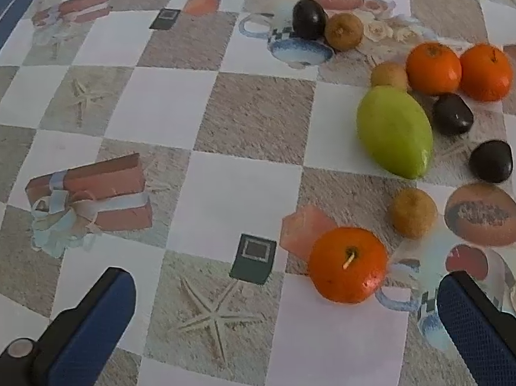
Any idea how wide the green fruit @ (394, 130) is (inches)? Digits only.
1.9
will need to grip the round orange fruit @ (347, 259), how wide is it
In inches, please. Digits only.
1.4
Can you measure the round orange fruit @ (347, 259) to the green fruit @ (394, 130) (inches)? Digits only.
2.7
